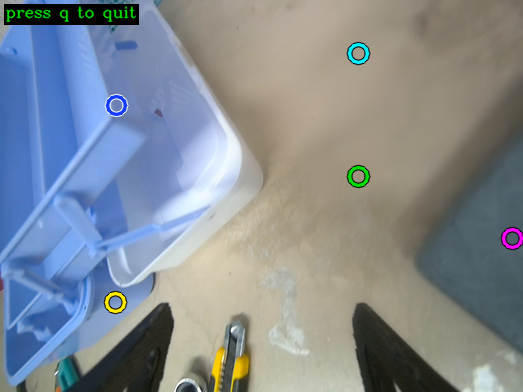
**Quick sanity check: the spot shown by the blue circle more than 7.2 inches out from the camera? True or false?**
false

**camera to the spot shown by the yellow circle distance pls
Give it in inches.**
8.3 inches

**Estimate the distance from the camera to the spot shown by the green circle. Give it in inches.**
6.5 inches

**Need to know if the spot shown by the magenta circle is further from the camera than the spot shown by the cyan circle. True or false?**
false

